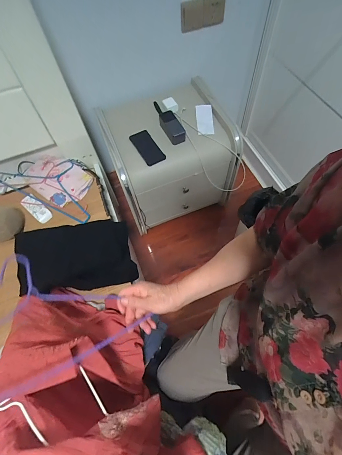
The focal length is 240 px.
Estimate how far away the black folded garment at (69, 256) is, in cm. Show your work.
Opposite edges: (14, 251), (128, 234)
Actual span ≈ 36.8 cm
Span in the image = √((128 − 14)² + (251 − 234)²) = 115 px
Distance = focal length × actual span / span in the image = 240 × 36.8 / 115 = 76.8 cm
